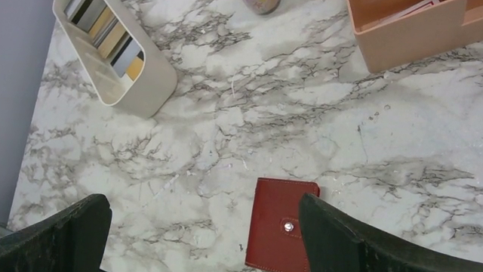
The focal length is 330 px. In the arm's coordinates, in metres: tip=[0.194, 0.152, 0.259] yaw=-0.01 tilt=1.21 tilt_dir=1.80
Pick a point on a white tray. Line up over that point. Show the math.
White tray: at (141, 90)
Spot straight below the gripper: (335, 228)
Gap right in the image ≈ -0.232 m
Gap up in the image ≈ 0.201 m
Image right, in the arm's axes = (cos(yaw), sin(yaw)) = (cos(-0.01), sin(-0.01)) = (1.000, -0.010)
Image up, in the arm's axes = (-sin(yaw), cos(yaw)) = (0.010, 1.000)
Move = gap right × image right + gap up × image up = -0.232 × (1.000, -0.010) + 0.201 × (0.010, 1.000) = (-0.230, 0.203) m
Target = tip + move = (0.194, 0.152) + (-0.230, 0.203) = (-0.036, 0.355) m
Distance to move = √((-0.230)² + 0.203²) = 0.307 m
Lined up to begin with (within 0.02 m)? 0.307 ≥ 0.02, so no
